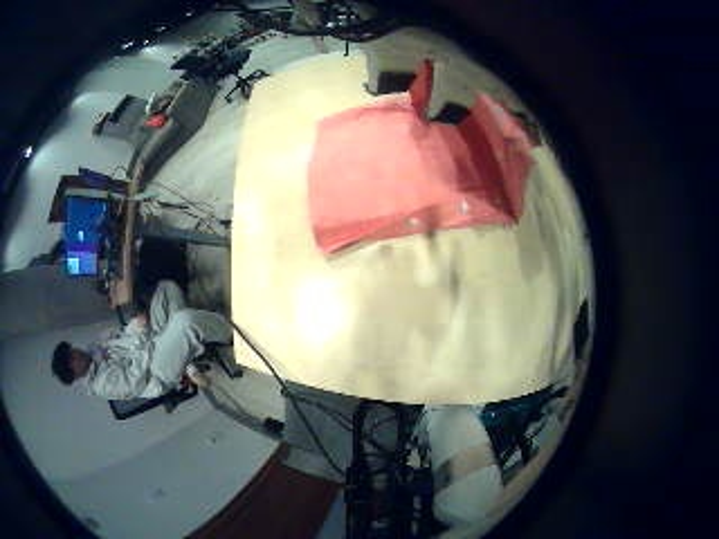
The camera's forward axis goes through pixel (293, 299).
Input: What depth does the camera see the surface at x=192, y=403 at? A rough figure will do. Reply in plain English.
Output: Roughly 153 centimeters from the viewpoint.
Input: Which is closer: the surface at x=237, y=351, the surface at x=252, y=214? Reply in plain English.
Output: Closer: the surface at x=252, y=214
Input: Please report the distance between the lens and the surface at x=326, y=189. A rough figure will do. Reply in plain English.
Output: Approximately 18 centimeters.
